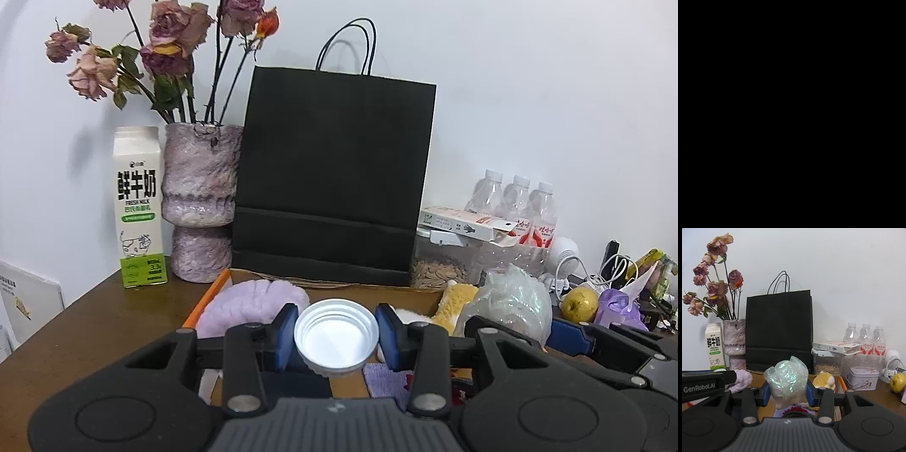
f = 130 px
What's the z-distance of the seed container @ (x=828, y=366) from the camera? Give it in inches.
The camera is 17.0 in from the seed container @ (x=828, y=366).
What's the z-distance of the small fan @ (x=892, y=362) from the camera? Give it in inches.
The camera is 15.5 in from the small fan @ (x=892, y=362).
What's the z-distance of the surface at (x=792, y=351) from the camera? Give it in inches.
The camera is 17.1 in from the surface at (x=792, y=351).
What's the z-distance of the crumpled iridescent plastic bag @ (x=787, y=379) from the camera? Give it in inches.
The camera is 4.8 in from the crumpled iridescent plastic bag @ (x=787, y=379).
